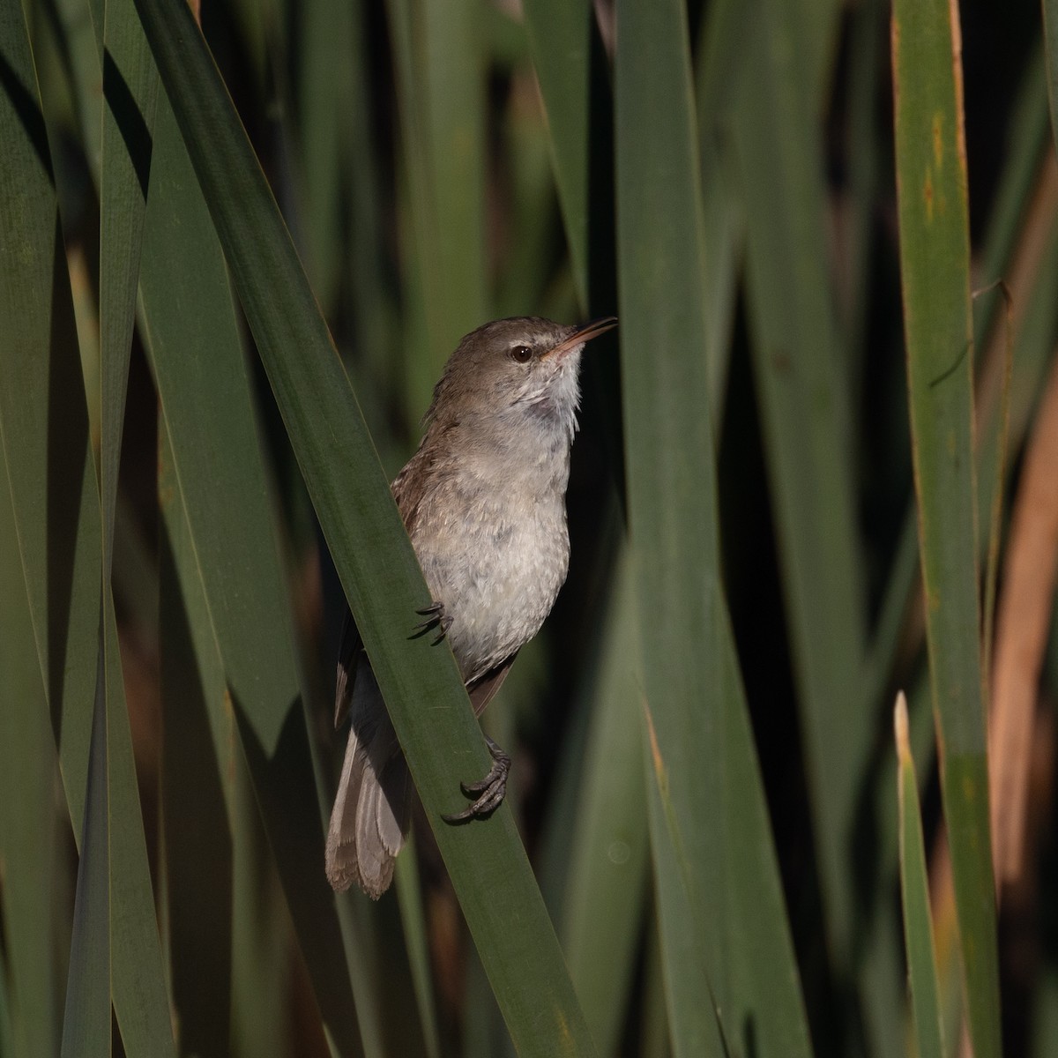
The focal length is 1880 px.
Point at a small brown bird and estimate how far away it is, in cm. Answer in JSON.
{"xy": [466, 562], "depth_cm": 47.8}
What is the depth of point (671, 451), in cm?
39.8
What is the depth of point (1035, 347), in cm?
51.2
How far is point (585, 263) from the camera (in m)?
0.423
